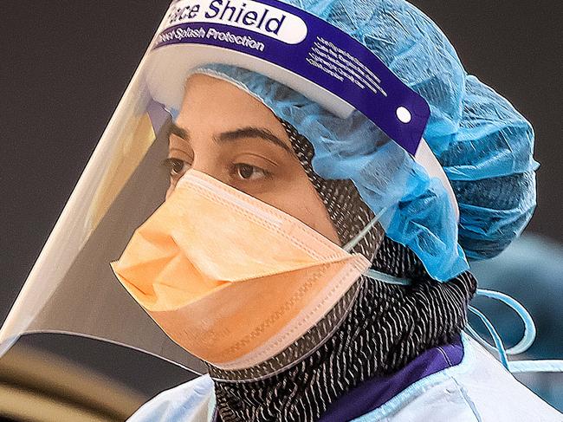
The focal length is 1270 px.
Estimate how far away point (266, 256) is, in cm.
83.6
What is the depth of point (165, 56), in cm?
90.4
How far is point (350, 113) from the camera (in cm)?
84.4
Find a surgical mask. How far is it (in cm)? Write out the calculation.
Location: (235, 274)
Endpoints: (126, 250), (344, 295)
Size in the image = √((344 - 126)² + (295 - 250)²) = 223 px
True size ≈ 14.8 cm
Depth = focal length × true size / size in the image = 1270 × 14.8 / 223 = 84.3 cm
